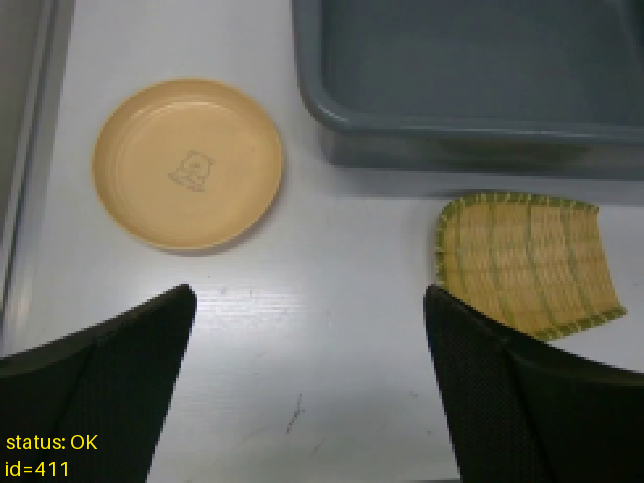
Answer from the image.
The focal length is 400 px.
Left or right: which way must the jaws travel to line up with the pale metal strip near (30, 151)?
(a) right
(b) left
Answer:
(b) left
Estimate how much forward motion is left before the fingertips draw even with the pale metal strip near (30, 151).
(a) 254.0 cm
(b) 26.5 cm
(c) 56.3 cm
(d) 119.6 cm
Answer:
(b) 26.5 cm
